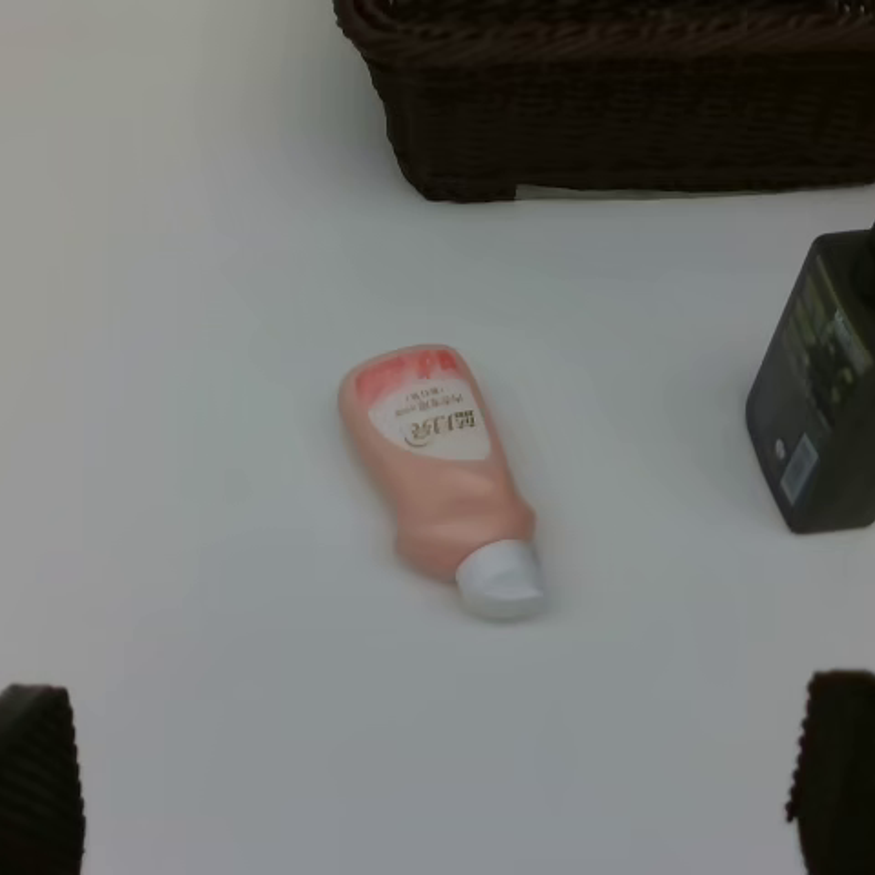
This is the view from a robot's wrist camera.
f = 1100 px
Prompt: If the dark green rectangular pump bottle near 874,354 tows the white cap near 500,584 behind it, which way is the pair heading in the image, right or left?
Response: Right.

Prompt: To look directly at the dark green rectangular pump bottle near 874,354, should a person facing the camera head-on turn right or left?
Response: Left.

